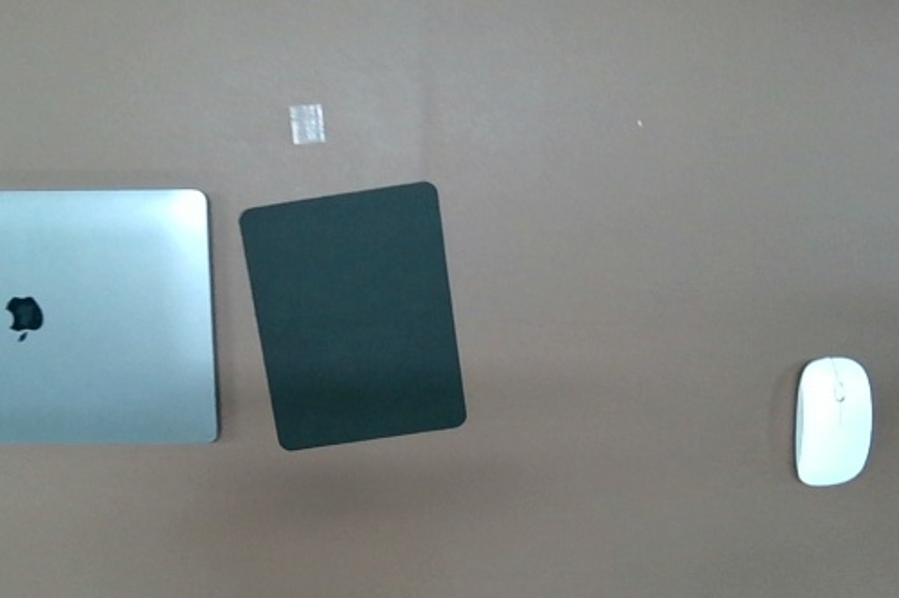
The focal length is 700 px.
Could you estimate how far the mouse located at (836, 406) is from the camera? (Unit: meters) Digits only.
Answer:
0.579
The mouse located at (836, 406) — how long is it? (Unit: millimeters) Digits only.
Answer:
113
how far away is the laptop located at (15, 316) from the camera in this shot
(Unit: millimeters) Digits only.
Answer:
572
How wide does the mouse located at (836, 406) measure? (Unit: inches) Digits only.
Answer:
2.4
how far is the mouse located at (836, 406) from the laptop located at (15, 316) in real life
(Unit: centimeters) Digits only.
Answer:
68.7
